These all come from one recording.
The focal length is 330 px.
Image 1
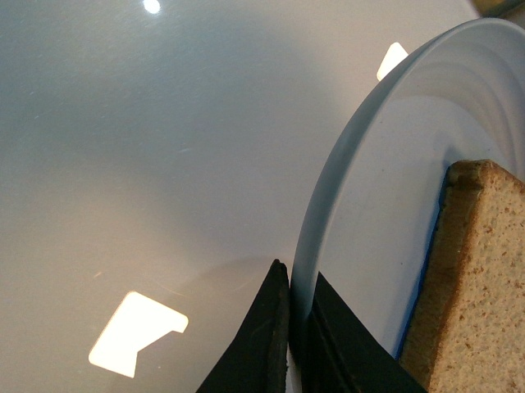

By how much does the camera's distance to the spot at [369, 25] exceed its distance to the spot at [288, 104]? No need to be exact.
It's 7 cm farther away.
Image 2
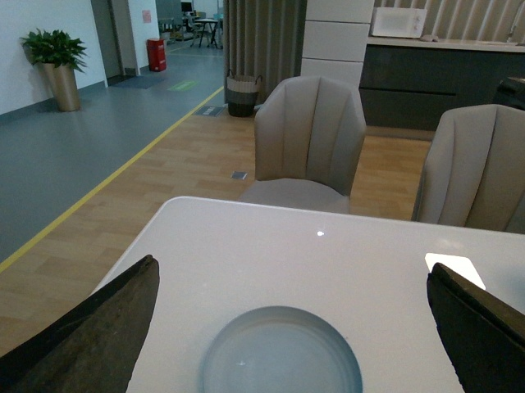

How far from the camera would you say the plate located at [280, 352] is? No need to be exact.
Around 45 cm.
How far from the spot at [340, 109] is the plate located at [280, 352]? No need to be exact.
My estimate is 87 cm.
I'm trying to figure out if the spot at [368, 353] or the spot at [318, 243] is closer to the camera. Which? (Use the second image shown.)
I'd say the spot at [368, 353].
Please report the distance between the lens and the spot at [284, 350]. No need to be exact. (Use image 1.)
7 cm or so.
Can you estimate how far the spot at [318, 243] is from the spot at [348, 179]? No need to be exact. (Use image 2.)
53 cm or so.
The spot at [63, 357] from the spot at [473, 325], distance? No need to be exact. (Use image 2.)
Around 9 cm.
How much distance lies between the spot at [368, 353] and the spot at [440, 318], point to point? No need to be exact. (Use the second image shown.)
Somewhere around 41 cm.
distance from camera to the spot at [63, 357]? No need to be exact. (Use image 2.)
Maybe 6 cm.
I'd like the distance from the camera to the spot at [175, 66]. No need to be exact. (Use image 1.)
The camera is 26 cm from the spot at [175, 66].
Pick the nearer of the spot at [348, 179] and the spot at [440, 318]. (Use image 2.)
The spot at [440, 318] sits closer.
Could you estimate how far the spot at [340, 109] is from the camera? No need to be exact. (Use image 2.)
Around 111 cm.
